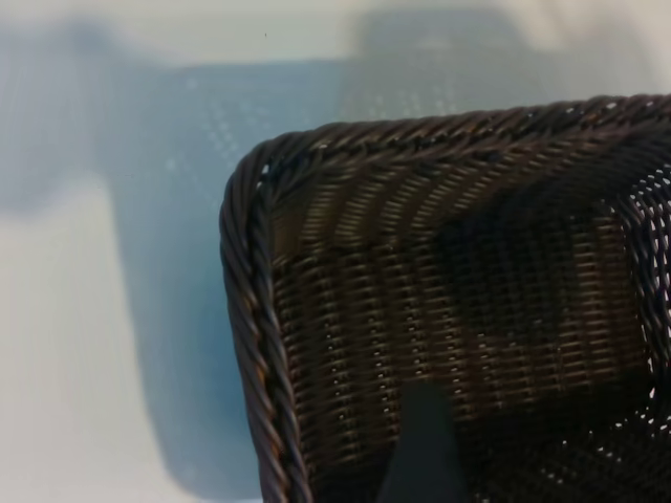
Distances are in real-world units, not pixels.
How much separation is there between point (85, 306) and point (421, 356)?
0.421 feet

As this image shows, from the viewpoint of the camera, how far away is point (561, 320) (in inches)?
9.90

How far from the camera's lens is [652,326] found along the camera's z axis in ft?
0.859

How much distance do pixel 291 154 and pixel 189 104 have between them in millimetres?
71

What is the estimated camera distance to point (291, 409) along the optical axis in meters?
0.148

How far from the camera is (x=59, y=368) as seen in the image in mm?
182

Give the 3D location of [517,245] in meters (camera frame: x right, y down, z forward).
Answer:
(0.079, 0.004, 0.246)

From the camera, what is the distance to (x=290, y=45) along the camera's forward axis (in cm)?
22.4

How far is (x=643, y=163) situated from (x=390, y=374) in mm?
136

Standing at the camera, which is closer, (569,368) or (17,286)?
(17,286)

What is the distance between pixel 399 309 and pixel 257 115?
97 mm

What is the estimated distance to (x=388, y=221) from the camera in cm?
21.3

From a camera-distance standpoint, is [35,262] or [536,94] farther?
[536,94]

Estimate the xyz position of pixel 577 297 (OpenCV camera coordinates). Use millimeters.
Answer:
(111, 29, 256)

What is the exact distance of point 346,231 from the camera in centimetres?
21.0

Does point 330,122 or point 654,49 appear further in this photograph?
point 654,49

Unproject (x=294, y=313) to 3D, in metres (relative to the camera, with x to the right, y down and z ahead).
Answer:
(-0.018, 0.030, 0.208)

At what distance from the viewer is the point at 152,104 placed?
20.1 centimetres

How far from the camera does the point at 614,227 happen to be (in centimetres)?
26.4

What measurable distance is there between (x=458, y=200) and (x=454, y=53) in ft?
0.270

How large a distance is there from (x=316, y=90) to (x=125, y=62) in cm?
7.3
